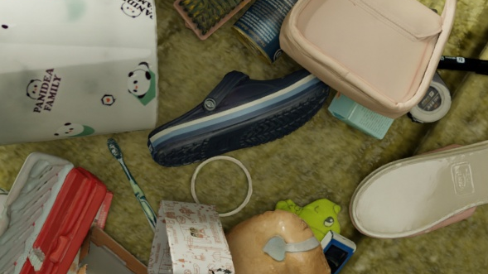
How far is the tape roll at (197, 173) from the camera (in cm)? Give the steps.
Edge pixels: (190, 186), (252, 186)
Real size across the line of sight ≈ 8.8 cm
Size in pixels = 252 - 190 = 62 px
Focal length ≈ 760 px
Distance from the camera = focal length · real size / size in pixels = 760 · 8.8 / 62 = 107.9 cm
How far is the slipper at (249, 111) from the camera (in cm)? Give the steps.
Edge pixels: (147, 140), (329, 89)
Real size across the line of sight ≈ 25.3 cm
Size in pixels = √((329 - 147)² + (140 - 89)²) = 189 px
Distance from the camera = focal length · real size / size in pixels = 760 · 25.3 / 189 = 101.7 cm
